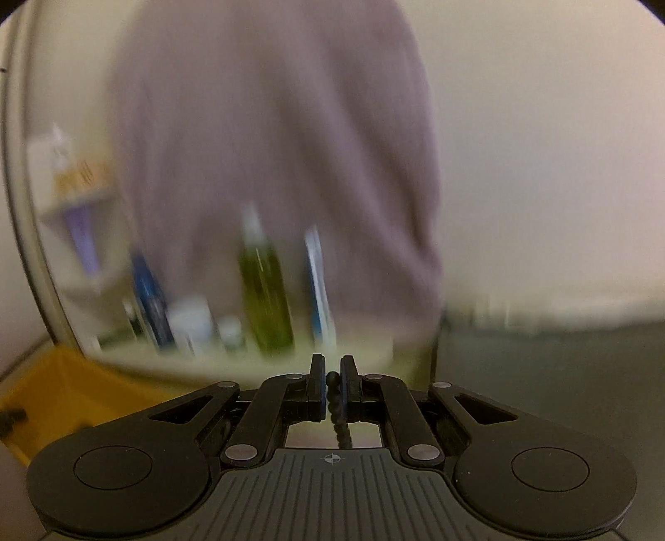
the spot at (240, 150) camera range: 13.0 in
closer to viewer the spot at (135, 110) vs the spot at (397, 85): the spot at (397, 85)
distance camera to the spot at (224, 398): 3.1 in
distance from camera to the spot at (75, 243): 15.1 in
